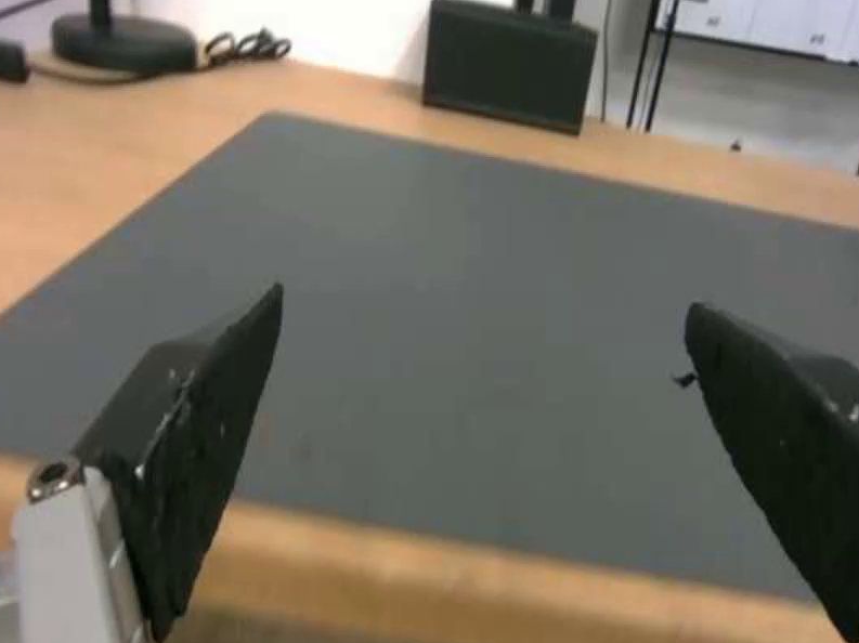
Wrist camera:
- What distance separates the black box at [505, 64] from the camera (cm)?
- Maybe 63.5 centimetres.
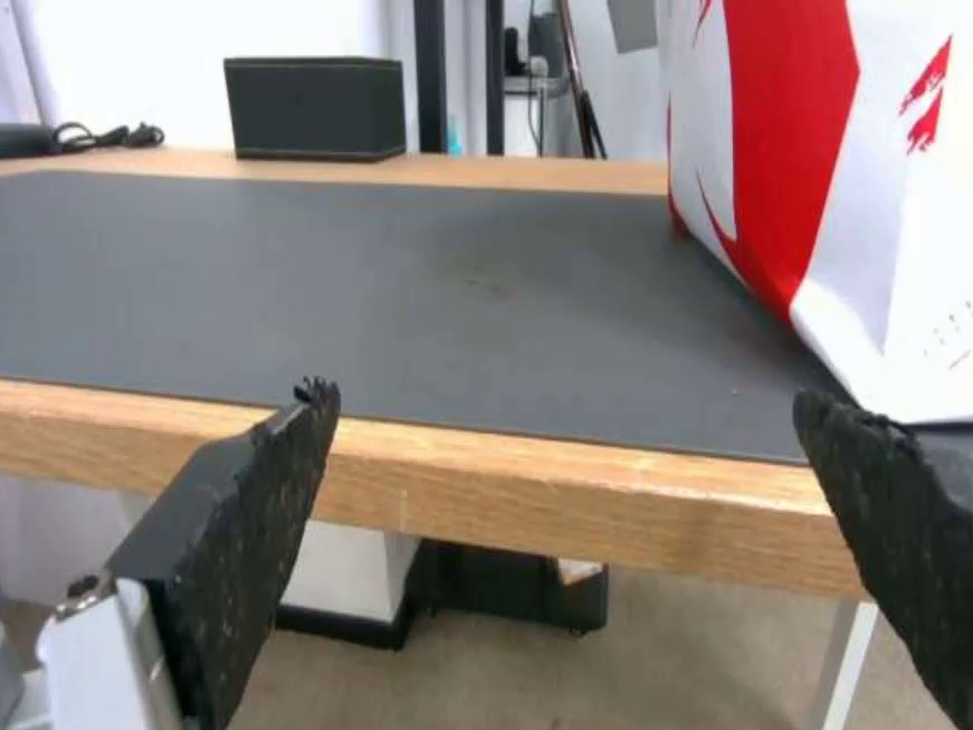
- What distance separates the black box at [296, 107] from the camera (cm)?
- Maybe 70.8 centimetres.
